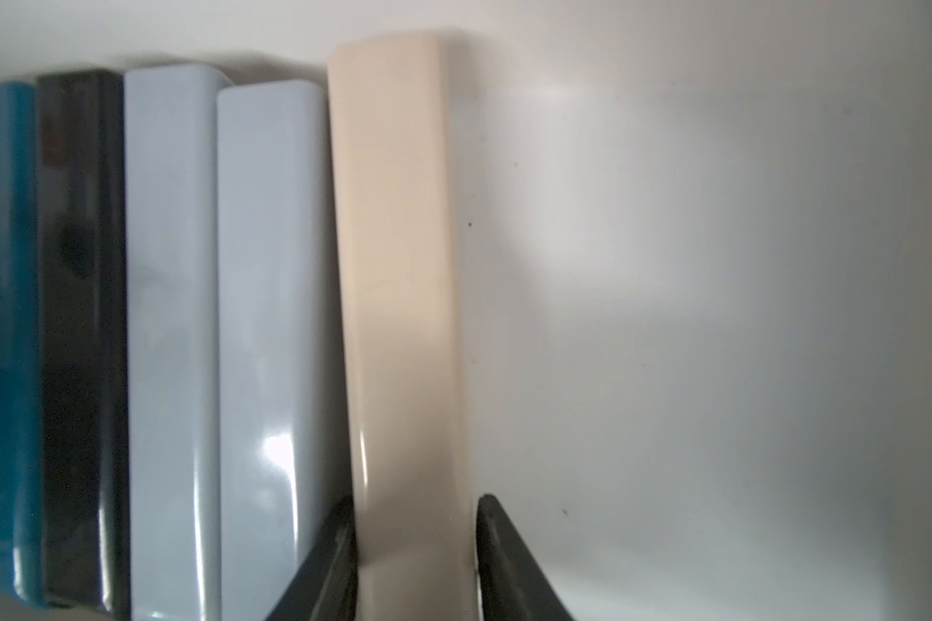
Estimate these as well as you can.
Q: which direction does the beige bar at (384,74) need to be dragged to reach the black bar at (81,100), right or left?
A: left
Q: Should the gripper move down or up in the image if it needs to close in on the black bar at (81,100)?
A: up
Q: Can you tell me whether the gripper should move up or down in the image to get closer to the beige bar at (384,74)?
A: up
